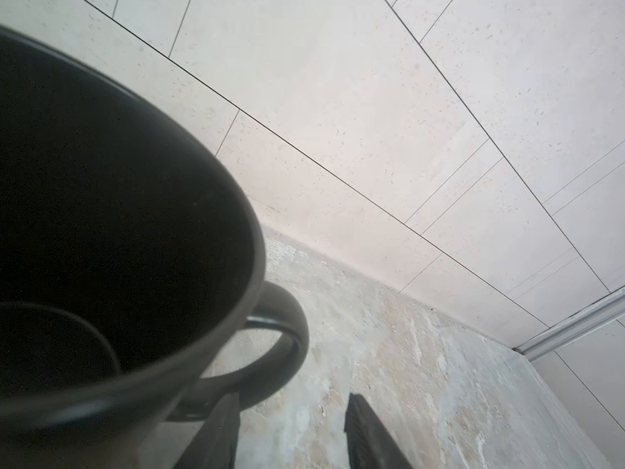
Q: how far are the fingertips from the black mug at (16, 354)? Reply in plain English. The black mug at (16, 354) is located 99 mm from the end effector's fingertips.
